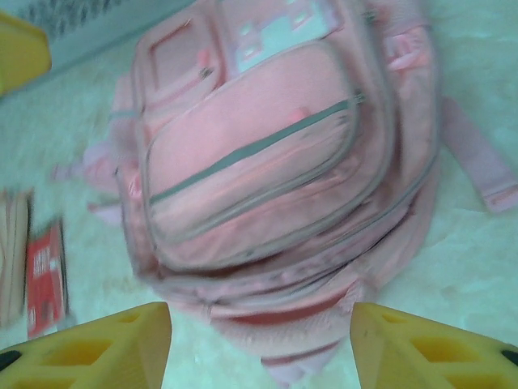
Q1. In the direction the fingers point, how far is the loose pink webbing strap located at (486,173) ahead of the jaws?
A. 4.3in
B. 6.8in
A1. B

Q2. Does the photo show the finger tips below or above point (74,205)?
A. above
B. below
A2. B

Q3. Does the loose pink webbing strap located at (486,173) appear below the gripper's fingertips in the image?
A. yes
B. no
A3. B

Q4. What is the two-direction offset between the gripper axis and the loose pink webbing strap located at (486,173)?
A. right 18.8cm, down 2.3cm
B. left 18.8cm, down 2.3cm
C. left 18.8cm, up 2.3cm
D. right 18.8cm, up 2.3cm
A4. A

